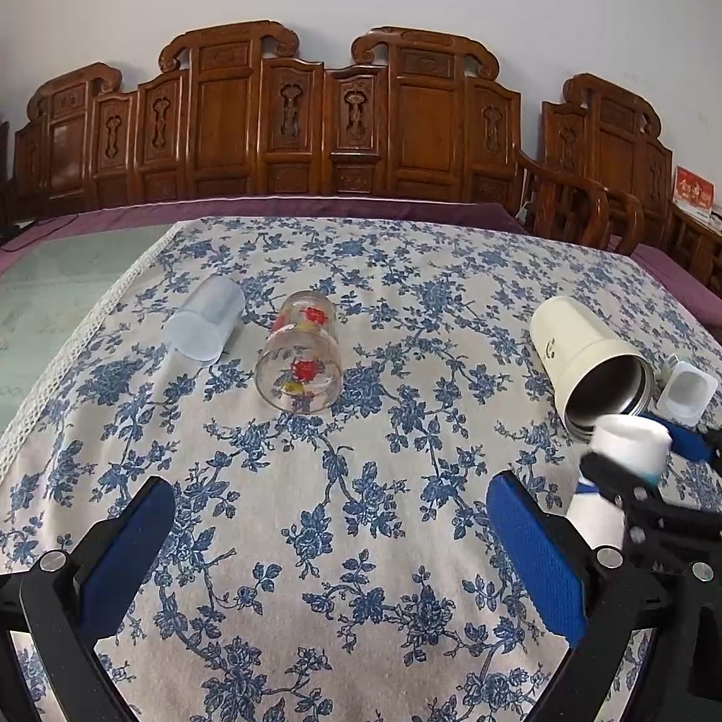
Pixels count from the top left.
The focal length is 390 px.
> I'm curious how wide the frosted plastic cup is. (Unit: millimetres)
54 mm
